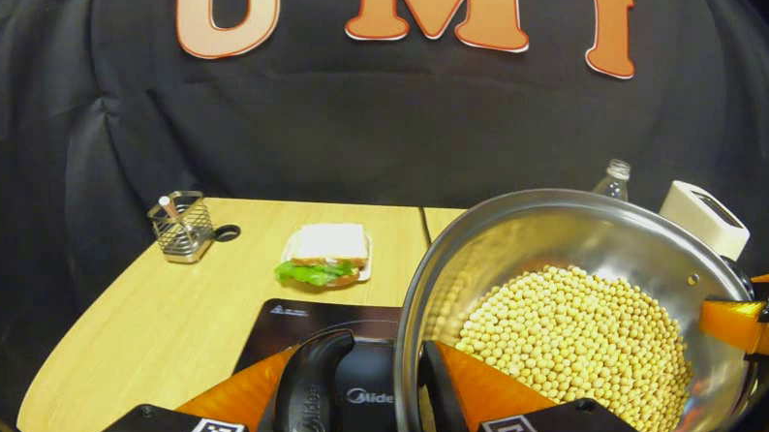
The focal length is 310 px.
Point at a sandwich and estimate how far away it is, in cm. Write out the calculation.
Location: (325, 262)
Opposite edges: (288, 255), (368, 255)
Span in the image = 368 - 288 = 80 px
Actual span ≈ 11.6 cm
Depth = focal length * actual span / span in the image = 310 * 11.6 / 80 = 45.0 cm
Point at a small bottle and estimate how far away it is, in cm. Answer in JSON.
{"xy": [614, 187], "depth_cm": 27.2}
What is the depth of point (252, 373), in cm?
9.7
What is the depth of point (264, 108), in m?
0.610
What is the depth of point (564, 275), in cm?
19.2
